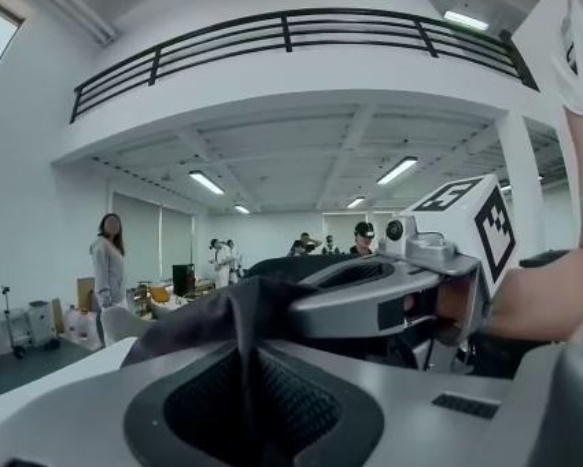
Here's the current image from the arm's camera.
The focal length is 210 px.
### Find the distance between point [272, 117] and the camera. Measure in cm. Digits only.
209.2

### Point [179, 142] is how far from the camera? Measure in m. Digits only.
2.255

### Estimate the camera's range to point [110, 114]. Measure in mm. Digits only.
1435

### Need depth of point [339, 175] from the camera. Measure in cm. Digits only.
368.8

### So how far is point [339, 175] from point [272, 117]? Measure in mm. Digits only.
1914

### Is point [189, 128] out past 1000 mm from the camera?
yes

